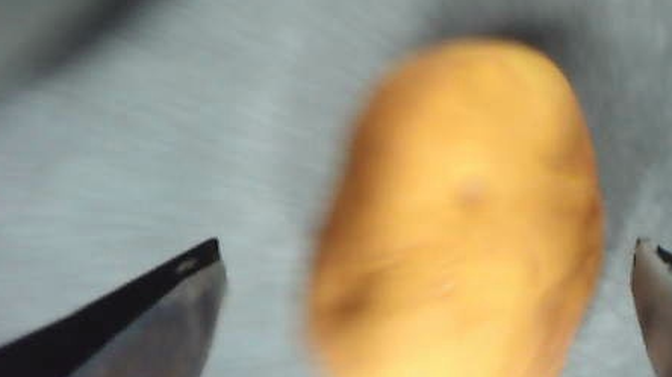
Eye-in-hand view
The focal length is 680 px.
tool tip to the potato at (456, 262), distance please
0.007 m

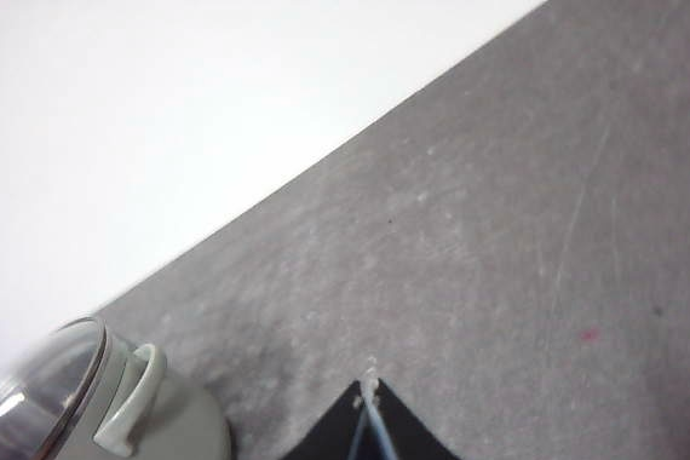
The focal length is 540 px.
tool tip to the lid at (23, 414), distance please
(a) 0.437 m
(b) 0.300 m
a

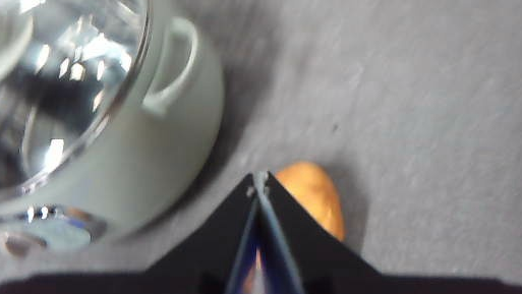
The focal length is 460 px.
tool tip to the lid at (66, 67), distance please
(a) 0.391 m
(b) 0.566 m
a

